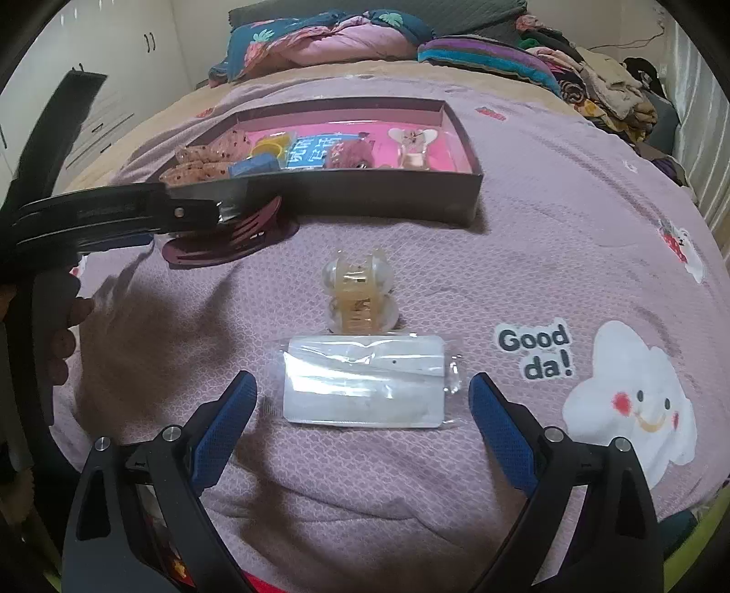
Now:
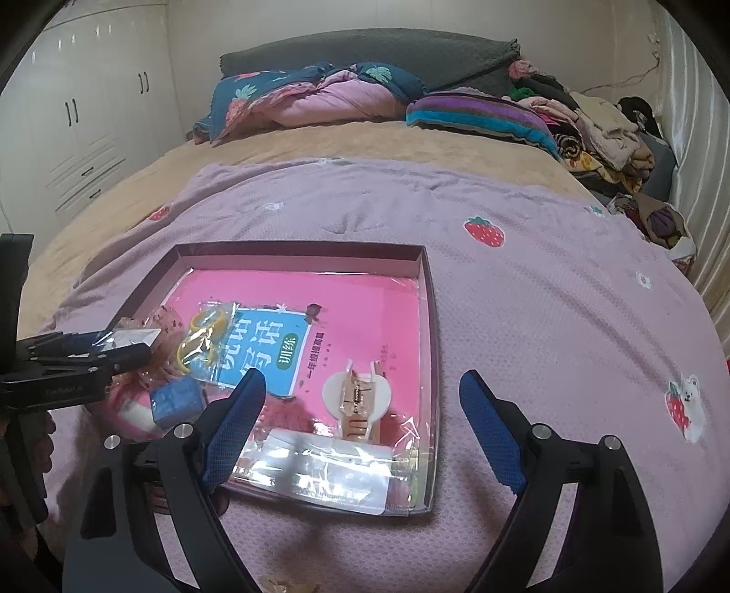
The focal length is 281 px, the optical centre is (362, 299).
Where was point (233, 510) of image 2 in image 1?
[302, 231]
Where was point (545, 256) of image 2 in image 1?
[541, 130]
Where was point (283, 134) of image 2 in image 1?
[301, 70]
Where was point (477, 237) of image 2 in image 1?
[485, 114]
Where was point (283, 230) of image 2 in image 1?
hidden
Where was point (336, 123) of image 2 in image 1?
[351, 61]
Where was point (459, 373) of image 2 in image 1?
[481, 161]
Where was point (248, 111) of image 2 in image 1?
[266, 52]
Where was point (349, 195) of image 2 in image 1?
[377, 91]
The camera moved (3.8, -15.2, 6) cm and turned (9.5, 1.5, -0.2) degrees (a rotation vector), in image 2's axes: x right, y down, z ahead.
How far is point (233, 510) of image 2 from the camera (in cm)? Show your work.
In image 1: (302, 231)
Lens distortion: too large to triangulate
Depth ≈ 12.9 cm
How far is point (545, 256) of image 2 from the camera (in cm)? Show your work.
In image 1: (541, 130)
Lens distortion: too large to triangulate
Depth ≈ 29.8 cm
